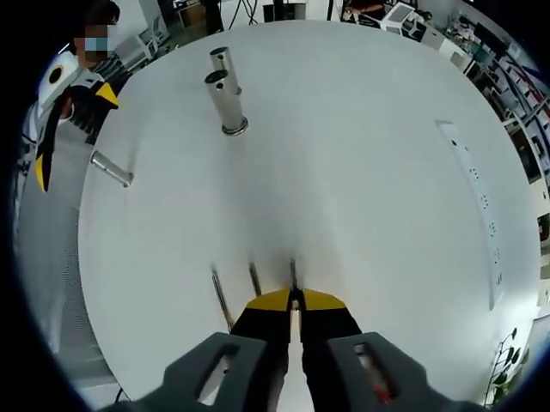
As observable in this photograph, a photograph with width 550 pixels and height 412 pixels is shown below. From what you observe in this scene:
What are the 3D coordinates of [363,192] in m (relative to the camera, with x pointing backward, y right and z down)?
(-0.141, 0.064, -0.014)

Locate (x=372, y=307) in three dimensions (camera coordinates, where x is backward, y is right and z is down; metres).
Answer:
(-0.116, 0.067, 0.076)

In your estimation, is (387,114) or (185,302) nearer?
(185,302)

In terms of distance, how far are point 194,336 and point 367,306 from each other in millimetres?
141

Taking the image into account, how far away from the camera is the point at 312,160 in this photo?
15.0 cm

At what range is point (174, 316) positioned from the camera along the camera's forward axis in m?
0.11

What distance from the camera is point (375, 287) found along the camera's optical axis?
12.0 centimetres

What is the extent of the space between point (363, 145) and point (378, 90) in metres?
0.11

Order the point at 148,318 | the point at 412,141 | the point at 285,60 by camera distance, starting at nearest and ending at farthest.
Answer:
1. the point at 148,318
2. the point at 412,141
3. the point at 285,60

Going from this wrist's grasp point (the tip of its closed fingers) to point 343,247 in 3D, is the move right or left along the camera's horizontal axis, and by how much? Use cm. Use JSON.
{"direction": "right", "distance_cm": 3.8}

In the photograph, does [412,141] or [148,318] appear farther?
[412,141]

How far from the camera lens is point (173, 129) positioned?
16.7cm

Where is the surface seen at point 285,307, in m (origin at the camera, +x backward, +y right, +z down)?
(-0.086, -0.001, 0.051)

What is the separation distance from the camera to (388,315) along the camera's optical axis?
0.11 meters

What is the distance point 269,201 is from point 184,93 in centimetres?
21.1

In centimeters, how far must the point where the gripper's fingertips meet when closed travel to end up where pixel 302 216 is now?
5.8

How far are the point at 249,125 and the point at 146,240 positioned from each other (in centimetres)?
14.9

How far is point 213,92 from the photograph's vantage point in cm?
10.9

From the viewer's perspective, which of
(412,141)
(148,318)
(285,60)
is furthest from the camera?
(285,60)

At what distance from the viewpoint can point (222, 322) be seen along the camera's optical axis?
114 mm

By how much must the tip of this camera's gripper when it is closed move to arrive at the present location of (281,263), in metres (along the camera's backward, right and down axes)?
(-0.001, -0.008, -0.023)

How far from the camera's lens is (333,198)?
140 mm

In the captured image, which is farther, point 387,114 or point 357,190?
point 387,114

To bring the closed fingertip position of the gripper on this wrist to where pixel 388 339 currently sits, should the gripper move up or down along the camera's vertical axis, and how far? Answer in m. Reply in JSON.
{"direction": "down", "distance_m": 0.047}

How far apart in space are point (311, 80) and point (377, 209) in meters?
0.17

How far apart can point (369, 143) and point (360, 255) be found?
0.346 ft

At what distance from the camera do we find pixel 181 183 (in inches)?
5.75
